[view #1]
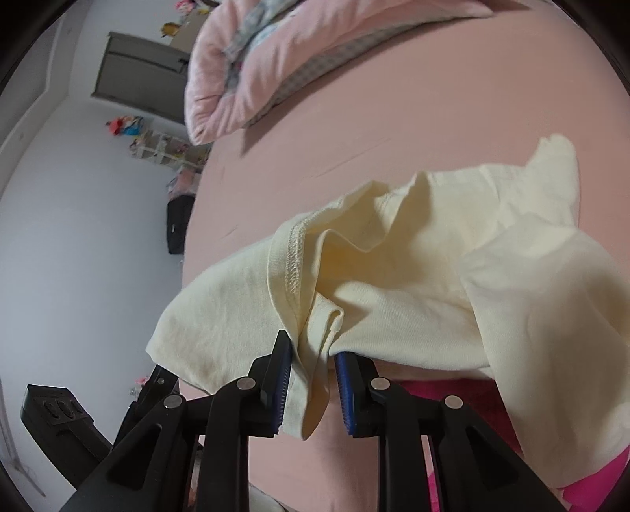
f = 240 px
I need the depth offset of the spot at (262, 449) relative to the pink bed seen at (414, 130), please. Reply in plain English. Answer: Depth difference is 8.2 centimeters.
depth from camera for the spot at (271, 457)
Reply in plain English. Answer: I'd say 32.1 centimeters.
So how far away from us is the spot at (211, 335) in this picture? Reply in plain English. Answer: Roughly 13.2 centimeters.
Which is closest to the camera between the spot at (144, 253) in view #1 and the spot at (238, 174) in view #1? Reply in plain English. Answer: Closer: the spot at (238, 174) in view #1
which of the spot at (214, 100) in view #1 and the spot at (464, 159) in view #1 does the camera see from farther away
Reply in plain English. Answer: The spot at (214, 100) in view #1 sits farther back.
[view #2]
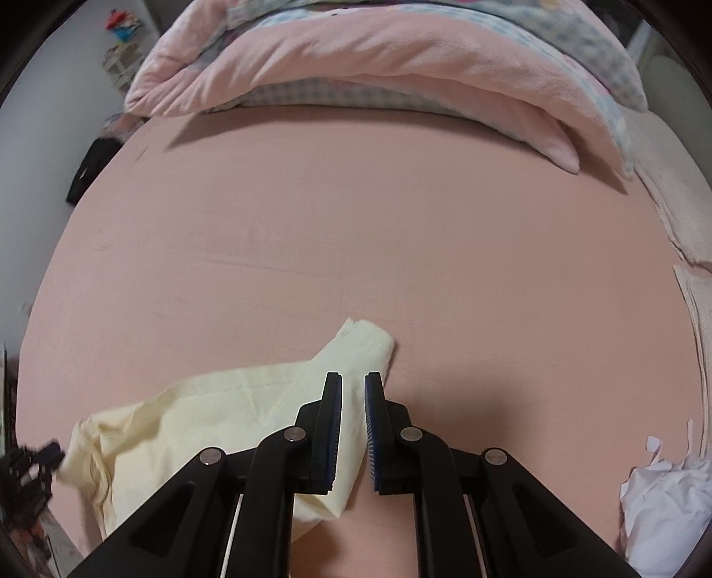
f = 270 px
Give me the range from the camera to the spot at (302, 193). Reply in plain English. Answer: About 29.4 centimeters from the camera.
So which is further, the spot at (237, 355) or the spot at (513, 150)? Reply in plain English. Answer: It would be the spot at (513, 150).
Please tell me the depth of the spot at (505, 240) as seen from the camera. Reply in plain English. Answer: Approximately 23.5 centimeters.
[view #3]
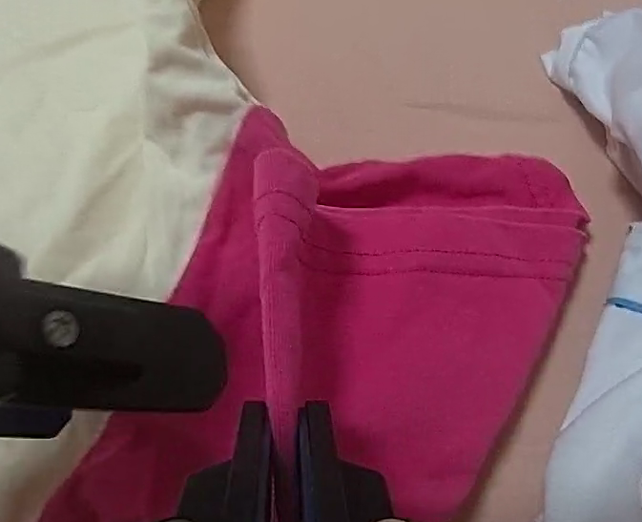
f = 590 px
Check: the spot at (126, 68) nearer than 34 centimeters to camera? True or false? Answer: true
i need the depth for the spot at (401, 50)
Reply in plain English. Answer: Approximately 26.4 centimeters.
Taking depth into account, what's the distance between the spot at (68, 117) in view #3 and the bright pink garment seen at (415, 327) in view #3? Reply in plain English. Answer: About 19.2 centimeters.
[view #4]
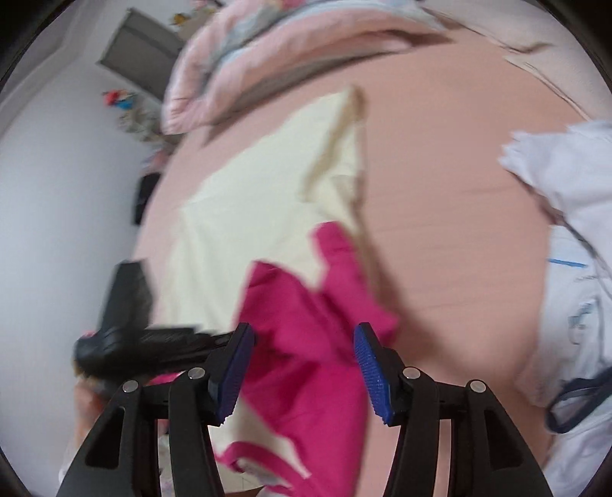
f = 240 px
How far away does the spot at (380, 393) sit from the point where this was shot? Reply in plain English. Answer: Looks like 7.3 centimeters.
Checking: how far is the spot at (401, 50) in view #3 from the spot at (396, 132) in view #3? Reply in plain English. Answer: 5.1 centimeters
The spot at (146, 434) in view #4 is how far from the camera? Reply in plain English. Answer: It's about 4.7 centimeters away.
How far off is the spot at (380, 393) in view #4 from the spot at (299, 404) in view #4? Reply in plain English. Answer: About 18.1 centimeters.
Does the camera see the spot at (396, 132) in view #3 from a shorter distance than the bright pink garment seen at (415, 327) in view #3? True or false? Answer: false
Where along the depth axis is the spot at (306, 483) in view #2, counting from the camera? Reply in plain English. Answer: I'd say 6.1 centimeters.
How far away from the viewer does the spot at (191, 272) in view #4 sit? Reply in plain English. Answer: It's roughly 47.8 centimeters from the lens.
